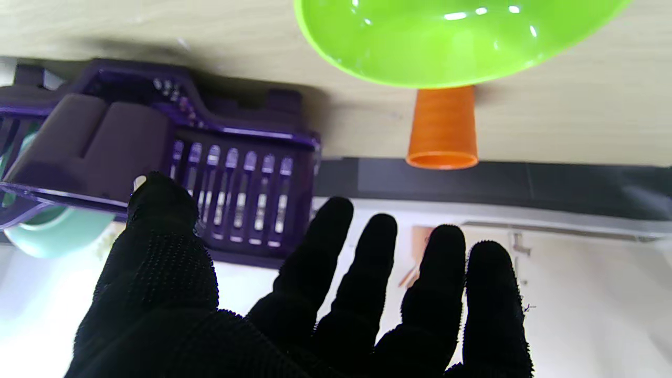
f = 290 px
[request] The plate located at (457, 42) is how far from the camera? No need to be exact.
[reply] 20 cm.
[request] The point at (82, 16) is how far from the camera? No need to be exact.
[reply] 24 cm.
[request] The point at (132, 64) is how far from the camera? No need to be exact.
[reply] 31 cm.
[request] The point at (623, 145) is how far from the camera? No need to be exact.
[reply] 41 cm.
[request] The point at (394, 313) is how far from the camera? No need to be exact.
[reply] 69 cm.
